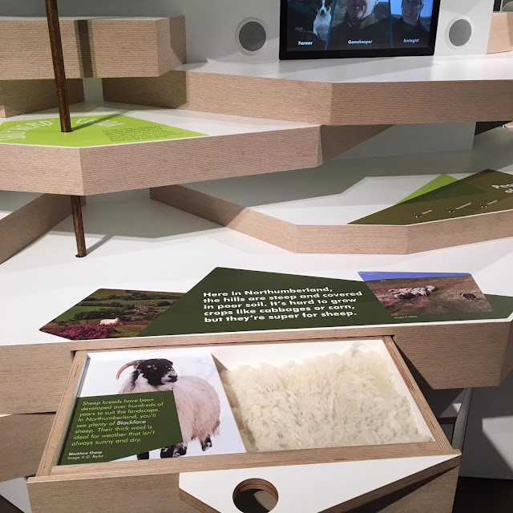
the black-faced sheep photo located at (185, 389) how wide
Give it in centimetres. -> 21.7 cm
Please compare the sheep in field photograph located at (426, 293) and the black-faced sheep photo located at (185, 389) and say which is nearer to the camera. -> the black-faced sheep photo
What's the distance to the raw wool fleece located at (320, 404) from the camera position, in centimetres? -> 152.5 cm
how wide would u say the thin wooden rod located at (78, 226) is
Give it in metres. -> 0.019 m
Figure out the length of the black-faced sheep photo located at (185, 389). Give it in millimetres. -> 305 mm
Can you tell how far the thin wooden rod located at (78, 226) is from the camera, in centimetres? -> 194.9 cm
